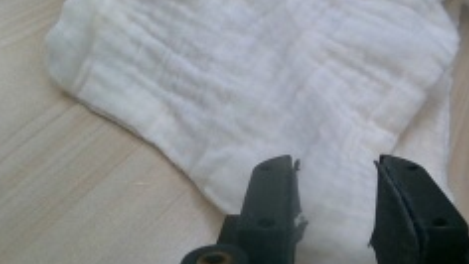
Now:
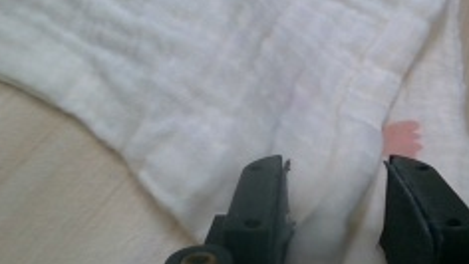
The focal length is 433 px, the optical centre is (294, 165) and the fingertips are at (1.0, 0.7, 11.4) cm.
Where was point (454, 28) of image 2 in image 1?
[445, 102]
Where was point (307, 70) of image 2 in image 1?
[327, 120]
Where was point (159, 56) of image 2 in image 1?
[219, 102]
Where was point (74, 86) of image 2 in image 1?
[154, 122]
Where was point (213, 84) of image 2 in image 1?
[258, 122]
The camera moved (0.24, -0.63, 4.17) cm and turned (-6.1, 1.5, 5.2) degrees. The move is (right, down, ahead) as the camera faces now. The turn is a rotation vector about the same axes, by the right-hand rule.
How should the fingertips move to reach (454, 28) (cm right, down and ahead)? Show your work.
Match in image 1: (445, 102)
Lens distortion: small
With the camera's turn undone = (445, 102) rotated by (6.1, -1.5, -5.2) degrees = (427, 42)
Parallax in x = 427 − 454 = -27 px
Pixels from centre = 427 − 294 = 133 px
Depth = (focal length × move right − pixels from centre × move ahead) ÷ parallax = (433 × 0.24 − 133 × 4.17) ÷ (-27) = (103.92 − 554.61) ÷ (-27) = -450.69 ÷ (-27) = 16.7 cm
Right of the camera = (x − centre x) × depth ÷ focal length = (454 − 294) × 16.7 ÷ 433 = 6.2 cm
Down from the camera = (y − centre y) × depth ÷ focal length = (28 − 165) × 16.7 ÷ 433 = -5.3 cm
From the fingertips = (right, down, depth) − fingertips = (6.2, -5.3, 16.7) − (1.0, 0.7, 11.4) = (5.2, -6.0, 5.3) cm
Between the fingers? no
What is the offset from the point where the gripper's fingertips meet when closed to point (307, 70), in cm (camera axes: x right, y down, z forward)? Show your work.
Match in image 1: (327, 120)
Lens distortion: small
With the camera's turn undone = (327, 120) rotated by (6.1, -1.5, -5.2) degrees = (310, 71)
Parallax in x = 310 − 307 = 3 px, too small to triangulate
Estimated depth ≈ 14.4 cm
Right of the camera = (x − centre x) × depth ÷ focal length = (307 − 294) × 14.4 ÷ 433 = 0.4 cm
Down from the camera = (y − centre y) × depth ÷ focal length = (70 − 165) × 14.4 ÷ 433 = -3.2 cm
From the fingertips = (right, down, depth) − fingertips = (0.4, -3.2, 14.4) − (1.0, 0.7, 11.4) = (-0.6, -3.9, 3.0) cm
Between the fingers? no
